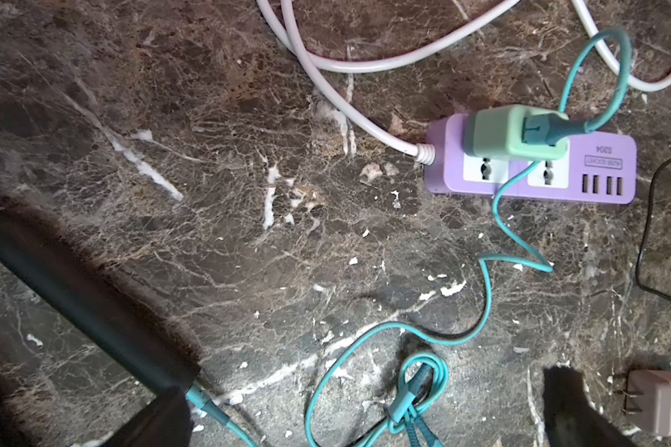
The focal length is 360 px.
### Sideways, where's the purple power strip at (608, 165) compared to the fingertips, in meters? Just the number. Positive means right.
0.181

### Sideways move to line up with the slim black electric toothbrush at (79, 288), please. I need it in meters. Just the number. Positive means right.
-0.154

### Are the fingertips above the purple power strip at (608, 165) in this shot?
no

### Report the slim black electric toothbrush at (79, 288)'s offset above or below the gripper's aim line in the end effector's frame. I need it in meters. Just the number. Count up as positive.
-0.041

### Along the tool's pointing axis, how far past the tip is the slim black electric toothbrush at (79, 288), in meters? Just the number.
0.093

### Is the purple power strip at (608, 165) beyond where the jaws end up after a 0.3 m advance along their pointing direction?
no

